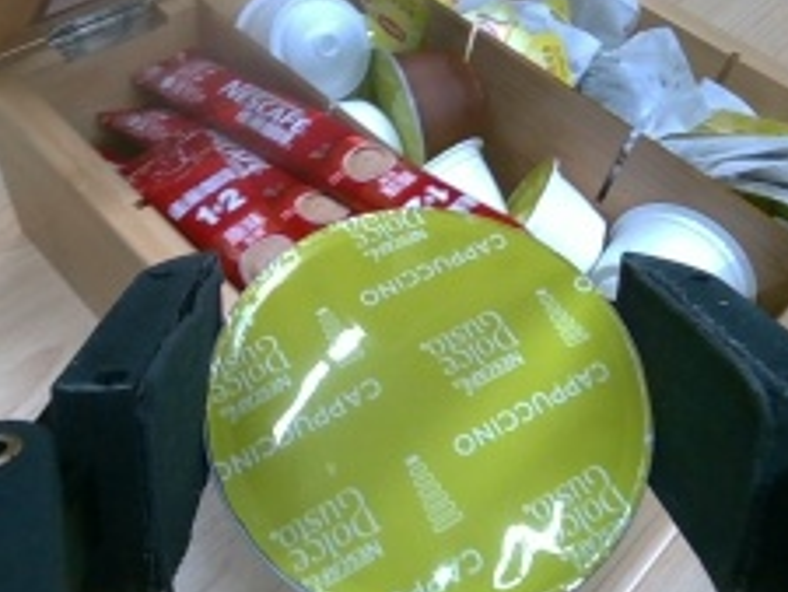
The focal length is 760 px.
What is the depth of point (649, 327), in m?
0.085
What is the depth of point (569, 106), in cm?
25.8
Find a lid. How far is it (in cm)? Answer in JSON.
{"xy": [429, 432], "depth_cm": 7.6}
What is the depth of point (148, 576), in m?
0.074
